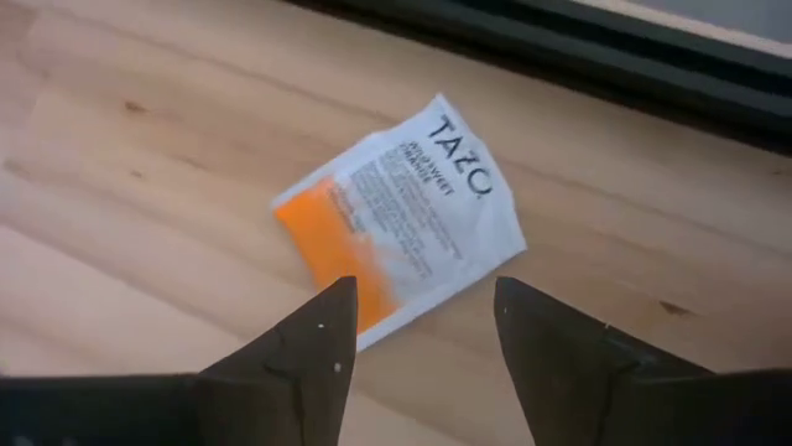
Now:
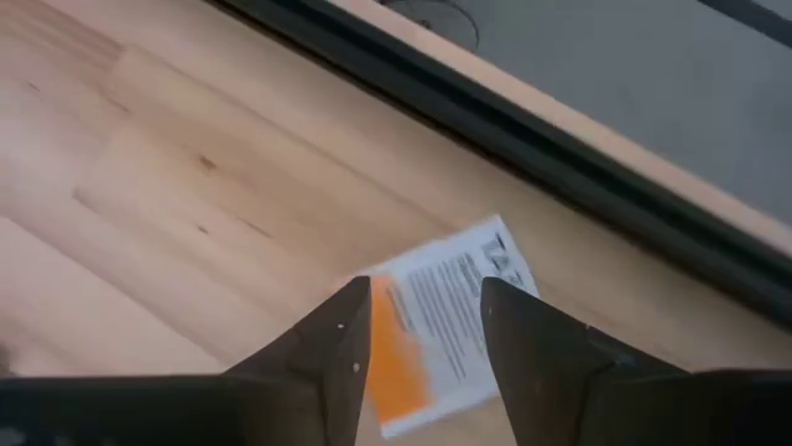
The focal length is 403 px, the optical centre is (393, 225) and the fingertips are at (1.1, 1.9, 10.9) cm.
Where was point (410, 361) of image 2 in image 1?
[363, 264]
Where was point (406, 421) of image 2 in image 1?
[374, 334]
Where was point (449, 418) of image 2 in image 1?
[420, 320]
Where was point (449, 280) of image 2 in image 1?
[395, 170]
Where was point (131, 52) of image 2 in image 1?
[45, 15]
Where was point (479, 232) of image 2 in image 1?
[423, 116]
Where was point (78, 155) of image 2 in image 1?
[4, 127]
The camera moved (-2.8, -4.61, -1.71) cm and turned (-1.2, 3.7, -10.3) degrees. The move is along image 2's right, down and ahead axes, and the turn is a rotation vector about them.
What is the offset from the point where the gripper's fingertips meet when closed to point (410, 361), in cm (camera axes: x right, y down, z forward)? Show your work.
In image 1: (363, 264)
Lens distortion: small
Corrected for the turn = (363, 264) rotated by (1.2, -3.7, 10.3) degrees = (331, 247)
Parallax in y = 247 - 361 = -114 px
Pixels from centre = 247 - 225 = 22 px
Depth = (focal length * move down - pixels from centre * move ahead) / parallax = (403 * (-4.61) - 22 * (-1.71)) / (-114) = (-1857.83 - (-37.62)) / (-114) = -1820.21 / (-114) = 16.0 cm
Right of the camera = (x - centre x) * depth / focal length = (410 - 393) * 16.0 / 403 = 0.7 cm
Down from the camera = (y - centre y) * depth / focal length = (361 - 225) * 16.0 / 403 = 5.4 cm
Offset = (right, down, depth) - fingertips = (0.7, 5.4, 16.0) - (1.1, 1.9, 10.9) = (-0.4, 3.5, 5.1) cm
Is that point where the fingertips would close? no
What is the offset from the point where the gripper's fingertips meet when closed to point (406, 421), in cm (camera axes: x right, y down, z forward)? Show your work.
In image 1: (374, 334)
Lens distortion: small
Corrected for the turn = (374, 334) rotated by (1.2, -3.7, 10.3) degrees = (330, 318)
Parallax in y = 318 - 421 = -103 px
Pixels from centre = 318 - 225 = 93 px
Depth = (focal length * move down - pixels from centre * move ahead) / parallax = (403 * (-4.61) - 93 * (-1.71)) / (-103) = (-1857.83 - (-159.03)) / (-103) = -1698.8 / (-103) = 16.5 cm
Right of the camera = (x - centre x) * depth / focal length = (406 - 393) * 16.5 / 403 = 0.5 cm
Down from the camera = (y - centre y) * depth / focal length = (421 - 225) * 16.5 / 403 = 8.0 cm
Offset = (right, down, depth) - fingertips = (0.5, 8.0, 16.5) - (1.1, 1.9, 10.9) = (-0.6, 6.1, 5.6) cm
Is that point where the fingertips would close? no
